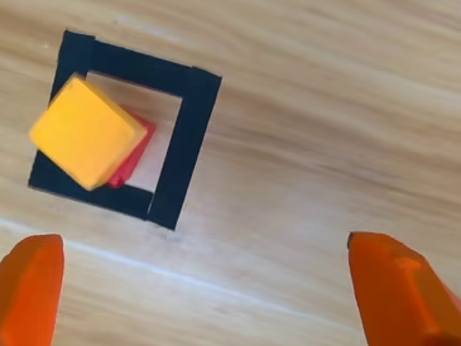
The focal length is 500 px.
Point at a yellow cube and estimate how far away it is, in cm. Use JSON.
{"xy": [83, 133], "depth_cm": 23.9}
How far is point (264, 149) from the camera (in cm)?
31.3
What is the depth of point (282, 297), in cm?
33.2
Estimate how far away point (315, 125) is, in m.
0.31
